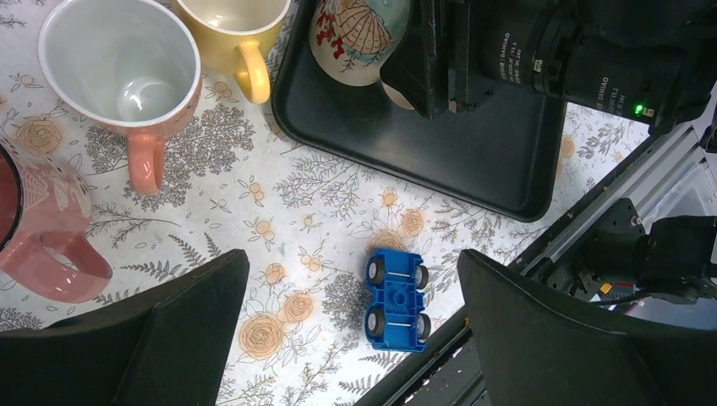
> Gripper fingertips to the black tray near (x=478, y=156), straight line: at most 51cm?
yes
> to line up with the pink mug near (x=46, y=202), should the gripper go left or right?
left
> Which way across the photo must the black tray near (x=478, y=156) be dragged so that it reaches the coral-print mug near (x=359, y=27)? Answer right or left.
left
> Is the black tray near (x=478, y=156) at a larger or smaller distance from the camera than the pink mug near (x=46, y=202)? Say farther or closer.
farther
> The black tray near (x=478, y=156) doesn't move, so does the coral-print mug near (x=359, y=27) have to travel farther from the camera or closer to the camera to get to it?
farther
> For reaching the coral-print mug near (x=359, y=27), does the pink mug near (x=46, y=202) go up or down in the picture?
up
